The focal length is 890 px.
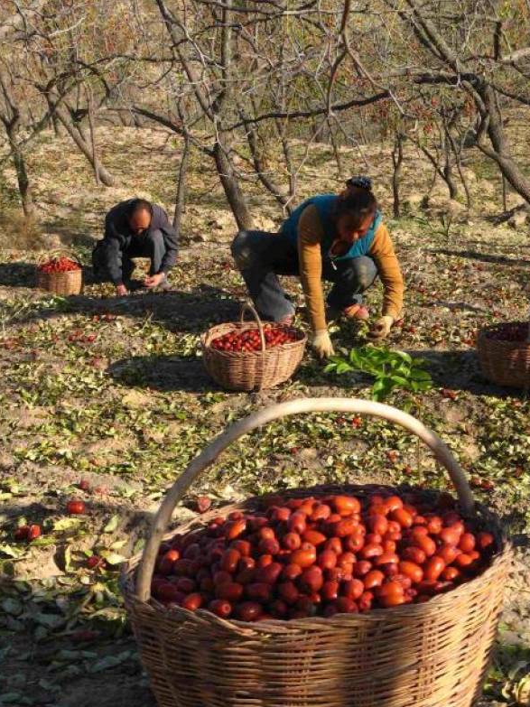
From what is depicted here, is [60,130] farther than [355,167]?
Yes

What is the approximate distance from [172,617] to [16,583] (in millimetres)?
1538

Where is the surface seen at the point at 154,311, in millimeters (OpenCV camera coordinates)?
(-896, -338, 7251)

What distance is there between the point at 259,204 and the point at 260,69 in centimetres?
670

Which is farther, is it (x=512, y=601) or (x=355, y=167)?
(x=355, y=167)

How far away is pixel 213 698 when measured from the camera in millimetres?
2109

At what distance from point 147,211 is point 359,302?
2012mm

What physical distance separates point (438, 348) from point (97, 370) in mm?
2337

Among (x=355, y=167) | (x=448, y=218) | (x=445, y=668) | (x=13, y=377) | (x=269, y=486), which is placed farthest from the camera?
(x=355, y=167)

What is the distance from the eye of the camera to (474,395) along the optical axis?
5255 millimetres

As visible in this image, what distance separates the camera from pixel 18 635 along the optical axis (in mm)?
3157

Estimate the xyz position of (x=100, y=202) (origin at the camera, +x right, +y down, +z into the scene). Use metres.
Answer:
(-2.33, -2.14, 12.64)

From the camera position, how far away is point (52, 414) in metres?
5.29

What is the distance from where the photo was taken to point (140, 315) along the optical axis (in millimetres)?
7212

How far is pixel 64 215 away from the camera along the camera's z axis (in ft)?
39.8

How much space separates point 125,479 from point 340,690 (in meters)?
2.44

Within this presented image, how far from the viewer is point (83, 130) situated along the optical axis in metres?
18.7

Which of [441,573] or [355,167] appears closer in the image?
[441,573]

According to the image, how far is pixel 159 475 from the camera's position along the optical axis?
4.40 meters

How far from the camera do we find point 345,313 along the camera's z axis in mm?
6423

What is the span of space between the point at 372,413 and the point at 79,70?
6.93 metres

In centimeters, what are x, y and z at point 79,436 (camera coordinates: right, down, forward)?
(-103, 46, 498)

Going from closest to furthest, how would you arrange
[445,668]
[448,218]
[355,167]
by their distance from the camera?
[445,668], [448,218], [355,167]
